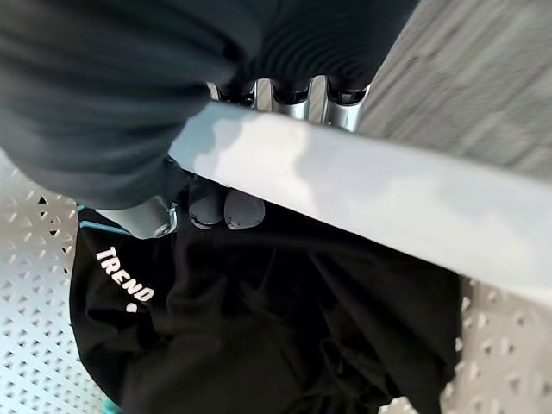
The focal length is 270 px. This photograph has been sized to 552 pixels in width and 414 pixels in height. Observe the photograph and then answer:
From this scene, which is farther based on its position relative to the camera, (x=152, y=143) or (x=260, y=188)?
(x=260, y=188)

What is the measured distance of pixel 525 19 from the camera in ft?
1.438

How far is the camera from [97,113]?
5.1 centimetres

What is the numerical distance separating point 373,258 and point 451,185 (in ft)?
0.188

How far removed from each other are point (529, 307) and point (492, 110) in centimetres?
56.3

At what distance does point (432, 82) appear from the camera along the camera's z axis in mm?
524

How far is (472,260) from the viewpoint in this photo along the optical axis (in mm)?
73

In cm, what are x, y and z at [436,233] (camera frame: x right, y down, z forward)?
(4.8, 0.4, 7.5)

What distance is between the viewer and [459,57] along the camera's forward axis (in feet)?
1.632

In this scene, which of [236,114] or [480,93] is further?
[480,93]

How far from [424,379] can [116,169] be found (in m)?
0.145

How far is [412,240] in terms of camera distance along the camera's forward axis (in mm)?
78

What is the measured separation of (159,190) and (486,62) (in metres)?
0.637

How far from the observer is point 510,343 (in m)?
0.086

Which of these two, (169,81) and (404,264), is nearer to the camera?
(169,81)

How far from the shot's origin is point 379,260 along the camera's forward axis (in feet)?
0.407

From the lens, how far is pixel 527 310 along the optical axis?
0.265 feet

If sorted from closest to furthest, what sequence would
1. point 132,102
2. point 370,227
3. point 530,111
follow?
point 132,102, point 370,227, point 530,111

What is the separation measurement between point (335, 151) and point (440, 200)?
3.1cm

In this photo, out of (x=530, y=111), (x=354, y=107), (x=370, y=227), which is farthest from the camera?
(x=530, y=111)

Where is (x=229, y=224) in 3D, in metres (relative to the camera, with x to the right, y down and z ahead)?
(-0.014, 0.002, 0.114)

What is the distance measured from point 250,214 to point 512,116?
0.591 m

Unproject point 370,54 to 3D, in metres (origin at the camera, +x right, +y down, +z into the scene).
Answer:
(0.030, -0.046, 0.077)
